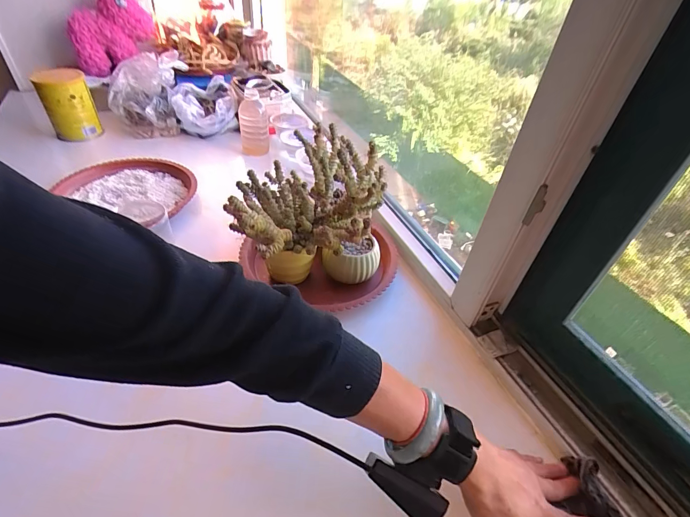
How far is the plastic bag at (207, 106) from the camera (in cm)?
93.7
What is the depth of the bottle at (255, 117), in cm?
84.5
